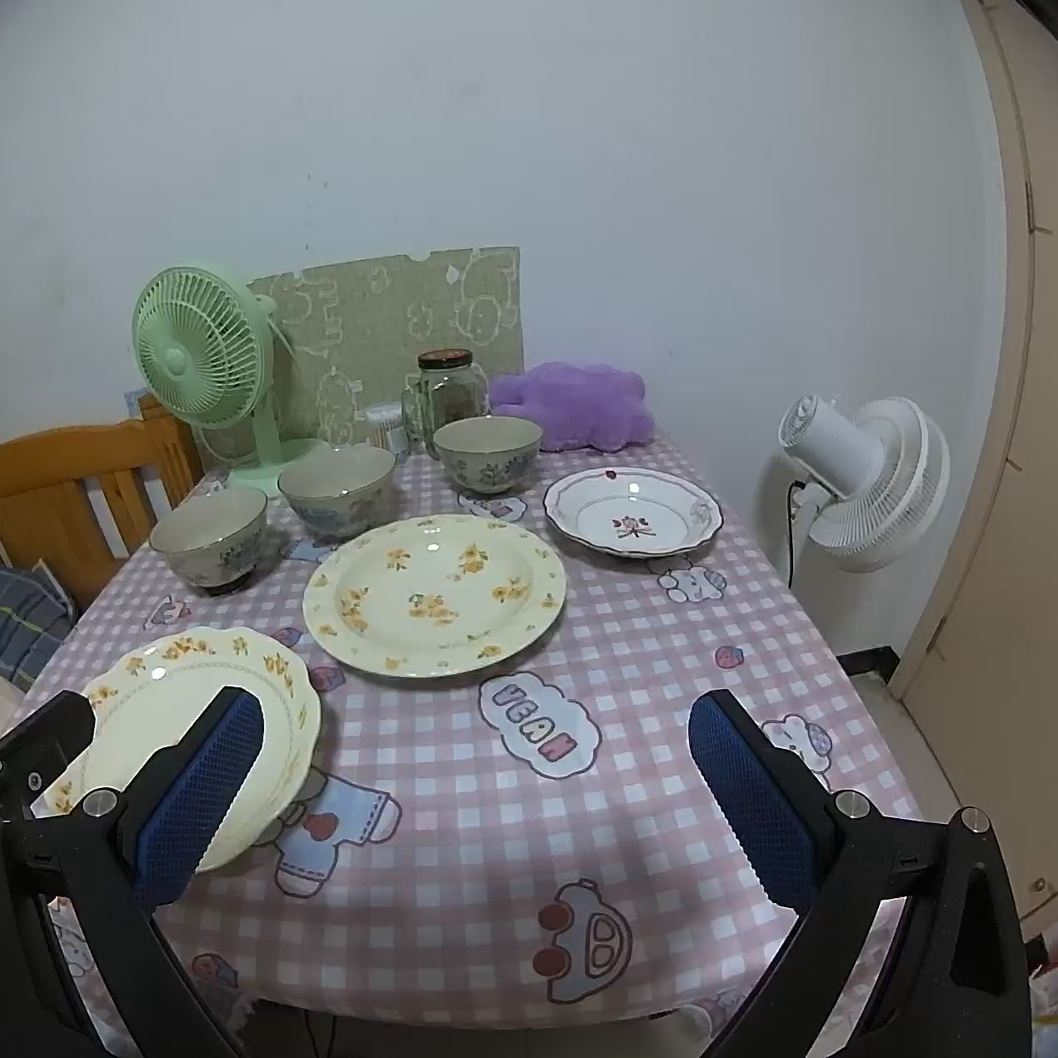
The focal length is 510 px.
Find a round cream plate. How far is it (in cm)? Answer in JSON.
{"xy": [433, 591], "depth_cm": 43.4}
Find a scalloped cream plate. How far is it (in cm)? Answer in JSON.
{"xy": [178, 709], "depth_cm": 32.1}
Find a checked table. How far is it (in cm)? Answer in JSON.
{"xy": [646, 691], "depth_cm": 32.8}
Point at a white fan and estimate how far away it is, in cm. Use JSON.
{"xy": [866, 483], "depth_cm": 57.7}
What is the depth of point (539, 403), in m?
0.670
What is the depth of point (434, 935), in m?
0.199
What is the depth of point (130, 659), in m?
0.333
